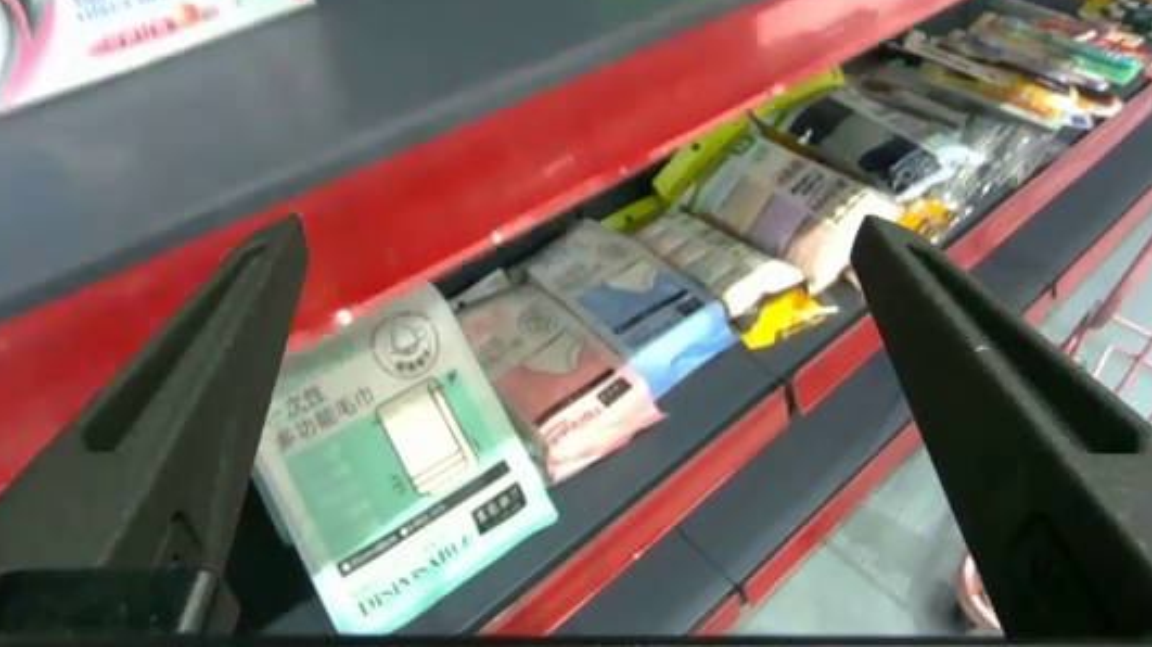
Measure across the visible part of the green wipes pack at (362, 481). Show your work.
True size ≈ 18.1 cm
Edges: (281, 526), (502, 406)
Size in the image = √((502 - 281)² + (526 - 406)²) = 251 px
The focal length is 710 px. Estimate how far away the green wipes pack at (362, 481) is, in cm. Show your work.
Depth = focal length · true size / size in the image = 710 · 18.1 / 251 = 51.2 cm
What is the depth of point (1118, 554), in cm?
7.0
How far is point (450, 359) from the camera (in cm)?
55.8
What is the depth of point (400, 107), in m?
0.226
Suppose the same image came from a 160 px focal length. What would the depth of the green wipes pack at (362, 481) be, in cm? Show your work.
Depth = focal length · true size / size in the image = 160 · 18.1 / 251 = 11.5 cm
